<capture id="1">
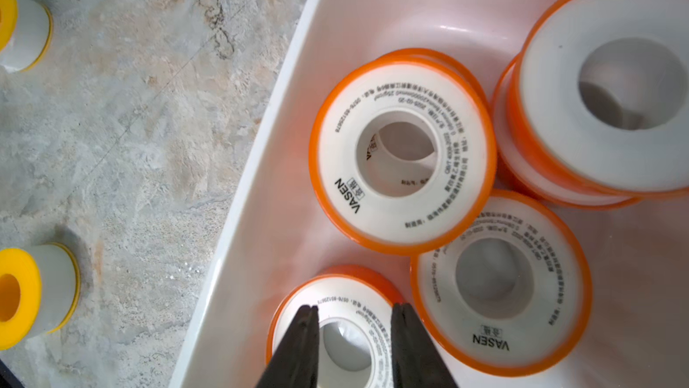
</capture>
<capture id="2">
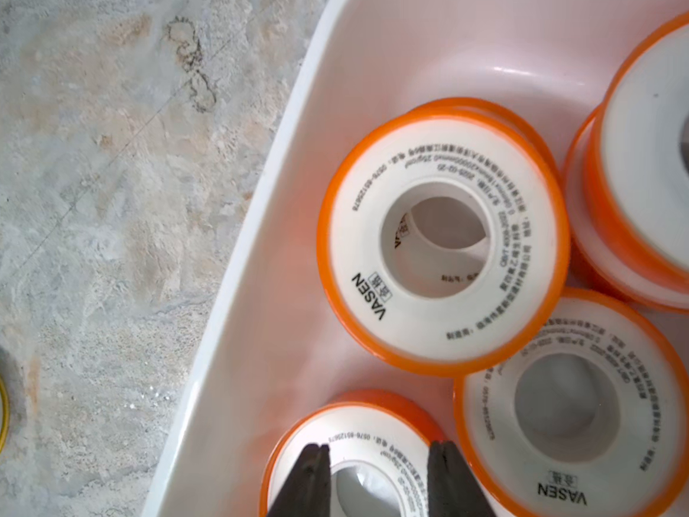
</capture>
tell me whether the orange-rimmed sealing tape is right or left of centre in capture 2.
right

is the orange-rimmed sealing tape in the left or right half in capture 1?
right

